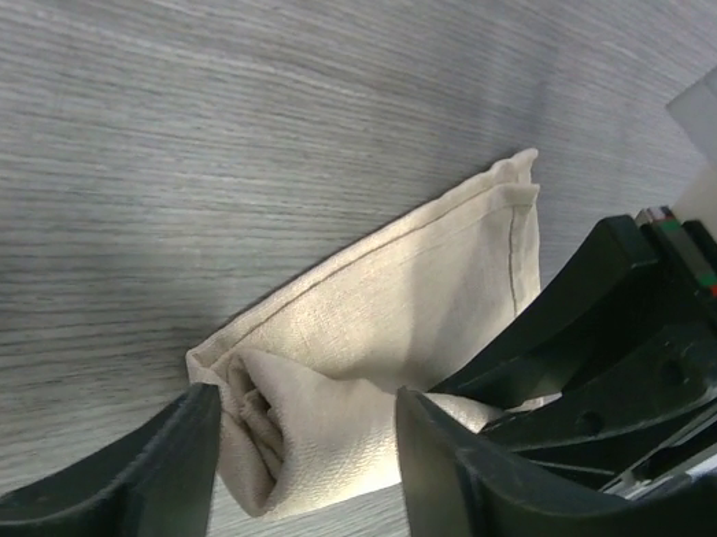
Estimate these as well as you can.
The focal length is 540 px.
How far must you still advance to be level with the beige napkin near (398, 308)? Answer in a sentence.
I'd say 69 mm.

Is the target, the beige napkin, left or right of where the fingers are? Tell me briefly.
Right, that's it.

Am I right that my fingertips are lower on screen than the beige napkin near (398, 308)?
Yes.

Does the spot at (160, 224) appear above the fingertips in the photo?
Yes.

